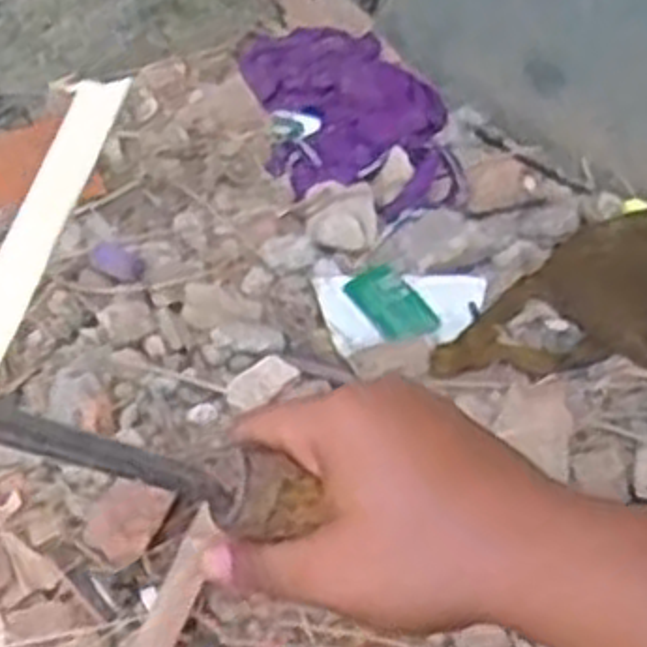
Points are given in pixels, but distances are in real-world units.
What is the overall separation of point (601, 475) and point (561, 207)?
1.201ft

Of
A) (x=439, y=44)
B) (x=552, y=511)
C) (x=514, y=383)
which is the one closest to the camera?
(x=552, y=511)

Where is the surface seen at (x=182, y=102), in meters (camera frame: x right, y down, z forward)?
(-0.162, -0.255, 1.457)

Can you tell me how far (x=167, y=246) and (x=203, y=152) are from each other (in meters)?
0.16

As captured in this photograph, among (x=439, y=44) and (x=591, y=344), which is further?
(x=439, y=44)

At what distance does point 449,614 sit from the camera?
0.40m

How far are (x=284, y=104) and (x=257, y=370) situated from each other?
1.378ft

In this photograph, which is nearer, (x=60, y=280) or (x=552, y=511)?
(x=552, y=511)

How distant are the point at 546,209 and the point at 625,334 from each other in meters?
0.22

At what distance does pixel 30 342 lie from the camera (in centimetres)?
118.0

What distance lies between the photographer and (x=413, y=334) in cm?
118.8

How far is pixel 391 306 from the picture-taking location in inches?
47.65

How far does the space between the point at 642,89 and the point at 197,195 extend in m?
0.46

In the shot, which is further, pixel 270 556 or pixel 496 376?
pixel 496 376

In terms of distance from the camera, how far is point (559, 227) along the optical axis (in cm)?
130.6

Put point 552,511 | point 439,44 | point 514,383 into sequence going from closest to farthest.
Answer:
point 552,511 → point 514,383 → point 439,44

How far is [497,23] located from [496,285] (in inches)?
12.69

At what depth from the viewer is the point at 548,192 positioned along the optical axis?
1359mm

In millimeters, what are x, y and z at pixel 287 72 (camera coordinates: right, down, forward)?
(-41, -288, 1458)

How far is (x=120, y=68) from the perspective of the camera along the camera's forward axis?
1468 millimetres

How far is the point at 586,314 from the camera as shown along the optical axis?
46.78 inches

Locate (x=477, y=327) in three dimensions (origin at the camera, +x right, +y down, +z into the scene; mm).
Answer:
(142, 4, 1179)

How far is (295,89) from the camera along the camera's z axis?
143.8 cm
